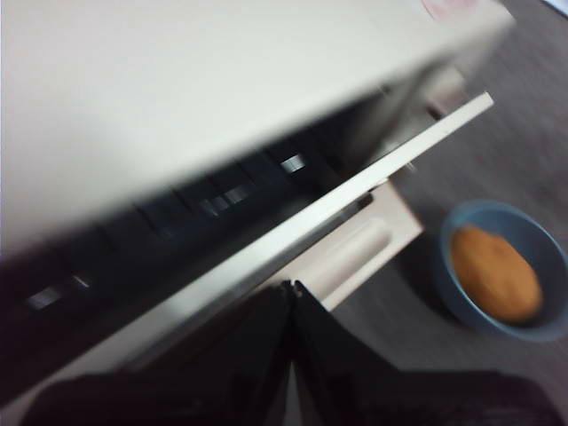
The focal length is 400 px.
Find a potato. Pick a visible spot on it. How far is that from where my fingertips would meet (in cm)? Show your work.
Where the fingertips would meet: pixel (293, 310), depth ≈ 12.3 cm
Potato: pixel (495, 275), depth ≈ 33.2 cm
Forward = object depth − fingertip depth = 33.2 − 12.3 = 20.9 cm
Right of the fingertips ≈ 16.7 cm
Down from the fingertips ≈ 2.1 cm
Total distance = √(forward² + right² + down²) = √(20.9² + 16.7² + 2.1²) = 26.8 cm
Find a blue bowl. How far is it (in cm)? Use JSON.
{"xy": [501, 219], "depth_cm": 37.1}
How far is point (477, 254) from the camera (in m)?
0.34
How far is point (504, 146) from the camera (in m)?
0.49
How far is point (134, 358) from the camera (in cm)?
13.7
